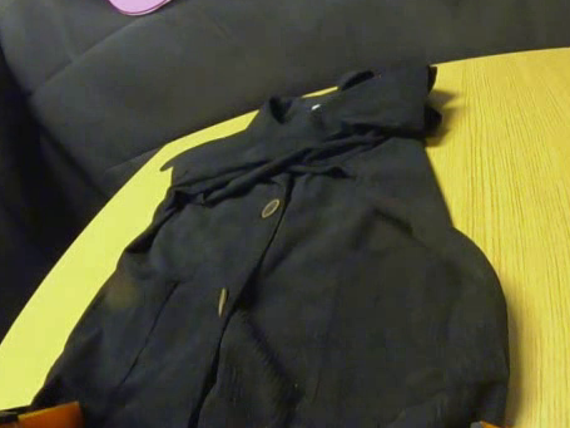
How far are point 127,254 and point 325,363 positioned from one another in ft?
1.051

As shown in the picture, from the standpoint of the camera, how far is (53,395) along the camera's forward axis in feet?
0.932

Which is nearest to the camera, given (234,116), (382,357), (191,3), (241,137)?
(382,357)

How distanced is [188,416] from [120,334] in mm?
146

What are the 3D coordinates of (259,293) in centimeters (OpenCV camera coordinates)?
(-1.8, 6.3, 29.0)

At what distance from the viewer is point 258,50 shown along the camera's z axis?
780 millimetres

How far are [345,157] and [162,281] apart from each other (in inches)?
8.42

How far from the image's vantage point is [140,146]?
3.484ft

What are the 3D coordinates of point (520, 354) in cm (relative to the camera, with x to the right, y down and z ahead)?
(10.8, 7.0, 15.7)

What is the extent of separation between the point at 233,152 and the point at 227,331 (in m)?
0.298

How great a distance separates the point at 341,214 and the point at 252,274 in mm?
87

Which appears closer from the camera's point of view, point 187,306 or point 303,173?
point 187,306

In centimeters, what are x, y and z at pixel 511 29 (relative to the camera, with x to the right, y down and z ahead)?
(35.1, -37.9, 56.3)

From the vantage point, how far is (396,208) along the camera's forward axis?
293 mm

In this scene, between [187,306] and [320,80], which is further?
[320,80]

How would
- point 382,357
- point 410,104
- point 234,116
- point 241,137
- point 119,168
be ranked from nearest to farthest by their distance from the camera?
1. point 382,357
2. point 410,104
3. point 241,137
4. point 234,116
5. point 119,168

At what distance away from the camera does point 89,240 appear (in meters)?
0.607

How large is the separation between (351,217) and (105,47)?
2.965 feet

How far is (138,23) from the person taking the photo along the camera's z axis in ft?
2.680

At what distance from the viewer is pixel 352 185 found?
352mm

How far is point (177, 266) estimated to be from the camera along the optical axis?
0.379 metres

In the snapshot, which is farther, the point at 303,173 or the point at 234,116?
the point at 234,116

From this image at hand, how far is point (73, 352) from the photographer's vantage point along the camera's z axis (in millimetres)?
328
